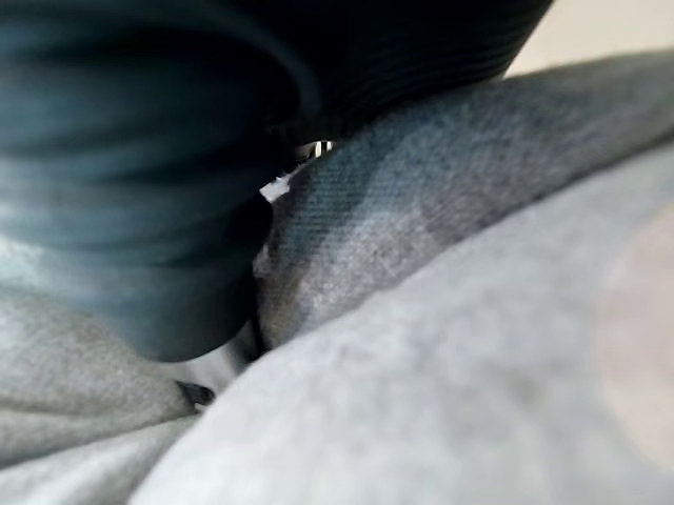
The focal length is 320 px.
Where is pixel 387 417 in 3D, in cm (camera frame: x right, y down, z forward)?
(1.1, 3.0, 6.2)

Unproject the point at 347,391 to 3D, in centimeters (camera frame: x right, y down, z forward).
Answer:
(0.4, 2.8, 7.0)

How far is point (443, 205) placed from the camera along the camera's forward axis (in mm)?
82

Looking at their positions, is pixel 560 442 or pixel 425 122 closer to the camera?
pixel 560 442

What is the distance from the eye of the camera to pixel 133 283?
6.7cm

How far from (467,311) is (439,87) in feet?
0.18

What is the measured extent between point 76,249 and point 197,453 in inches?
2.38

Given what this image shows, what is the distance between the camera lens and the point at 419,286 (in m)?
0.06

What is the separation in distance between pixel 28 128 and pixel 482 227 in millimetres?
72

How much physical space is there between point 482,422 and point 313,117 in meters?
0.06

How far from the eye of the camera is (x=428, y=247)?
3.27 inches

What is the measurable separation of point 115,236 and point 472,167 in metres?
0.08

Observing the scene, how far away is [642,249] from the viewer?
0.04m

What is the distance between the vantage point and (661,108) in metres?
0.07

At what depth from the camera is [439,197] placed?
0.270ft

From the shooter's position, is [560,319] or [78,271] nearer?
[560,319]

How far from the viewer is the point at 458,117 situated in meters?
0.07

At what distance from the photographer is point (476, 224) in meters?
0.07

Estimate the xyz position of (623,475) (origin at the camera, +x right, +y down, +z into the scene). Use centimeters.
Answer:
(3.5, 2.5, 3.7)

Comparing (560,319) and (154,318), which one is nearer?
(560,319)
